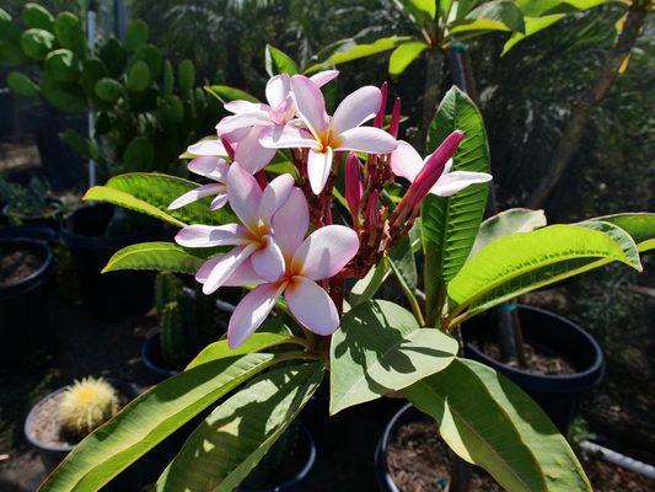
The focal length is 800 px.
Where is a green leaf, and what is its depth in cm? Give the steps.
Position in the image: (457, 208)
Endpoints: (430, 324), (465, 95)
Span in pixels = sqrt((465 - 430)^2 + (324 - 95)^2) = 232 px
True span ≈ 17.0 cm
Distance = focal length * true span / span in pixels = 800 * 17.0 / 232 = 58.6 cm
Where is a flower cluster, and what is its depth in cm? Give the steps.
Position in the image: (307, 198)
Endpoints: (204, 292), (398, 115)
Span in pixels = sqrt((398 - 204)^2 + (292 - 115)^2) = 263 px
True span ≈ 15.7 cm
Distance = focal length * true span / span in pixels = 800 * 15.7 / 263 = 47.8 cm
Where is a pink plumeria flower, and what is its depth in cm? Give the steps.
Position in the image: (298, 273)
Endpoints: (237, 346), (327, 225)
Span in pixels = sqrt((327 - 237)^2 + (346 - 225)^2) = 151 px
True span ≈ 8.5 cm
Distance = focal length * true span / span in pixels = 800 * 8.5 / 151 = 45.0 cm
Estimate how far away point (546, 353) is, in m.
0.88
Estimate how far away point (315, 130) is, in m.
0.48
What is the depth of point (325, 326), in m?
0.44
